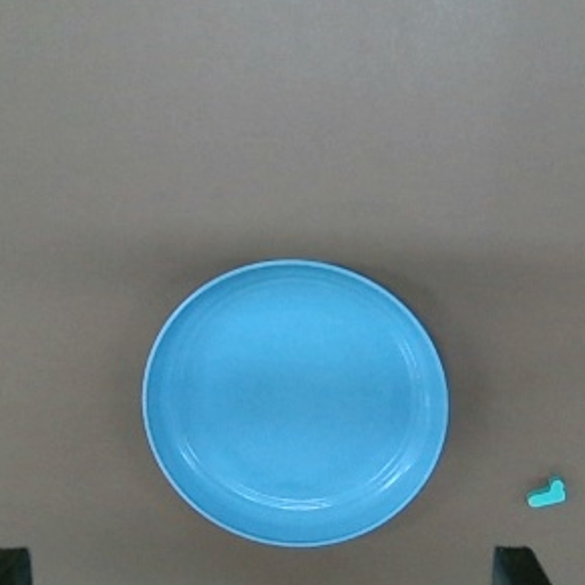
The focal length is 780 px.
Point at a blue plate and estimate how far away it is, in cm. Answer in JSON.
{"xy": [296, 407], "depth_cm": 52.2}
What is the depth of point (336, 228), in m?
0.500
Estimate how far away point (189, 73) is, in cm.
48.4
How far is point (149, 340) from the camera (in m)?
0.523
